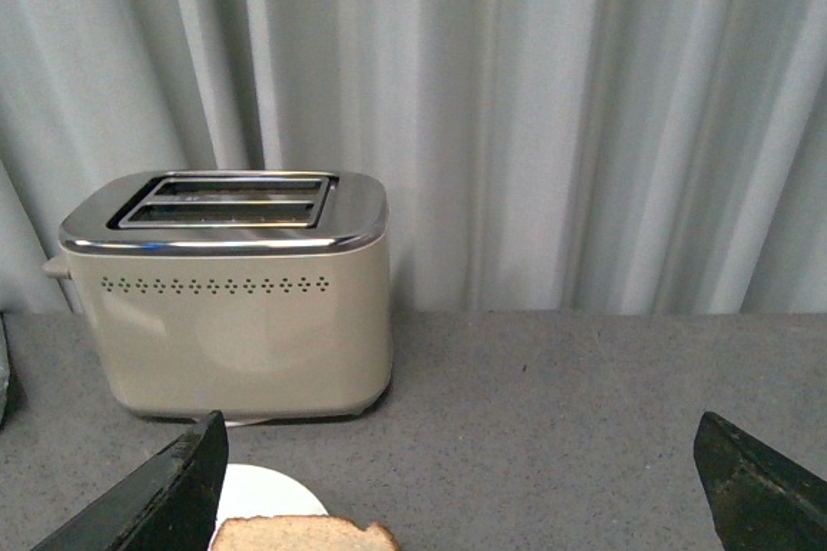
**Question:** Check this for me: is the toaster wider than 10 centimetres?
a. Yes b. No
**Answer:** a. Yes

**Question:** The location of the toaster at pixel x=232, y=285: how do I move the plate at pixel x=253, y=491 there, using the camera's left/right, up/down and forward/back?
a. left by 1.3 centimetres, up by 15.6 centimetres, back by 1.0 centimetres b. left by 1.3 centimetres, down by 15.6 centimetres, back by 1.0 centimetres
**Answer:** a. left by 1.3 centimetres, up by 15.6 centimetres, back by 1.0 centimetres

